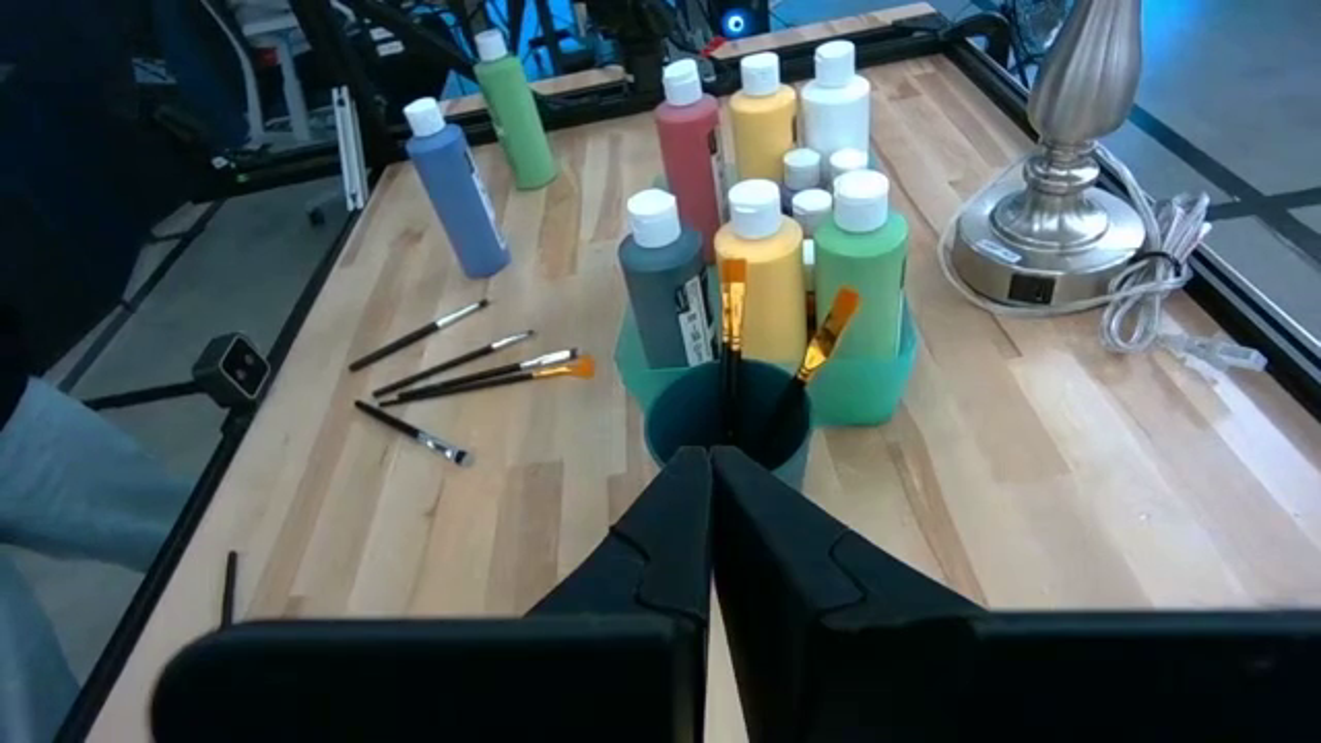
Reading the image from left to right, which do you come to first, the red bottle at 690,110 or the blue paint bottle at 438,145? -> The blue paint bottle.
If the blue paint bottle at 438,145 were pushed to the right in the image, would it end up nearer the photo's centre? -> Yes.
